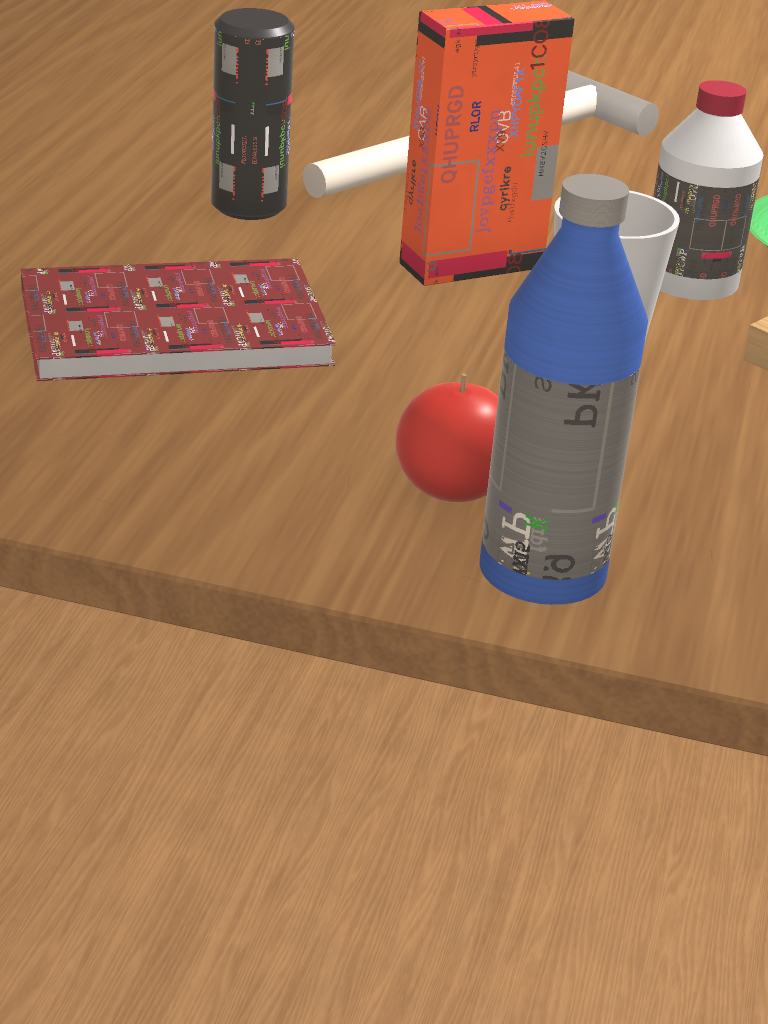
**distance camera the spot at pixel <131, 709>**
About 189.5 cm.

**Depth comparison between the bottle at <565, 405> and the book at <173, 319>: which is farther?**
The book is further.

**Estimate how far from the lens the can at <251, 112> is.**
Estimated at 123.3 cm.

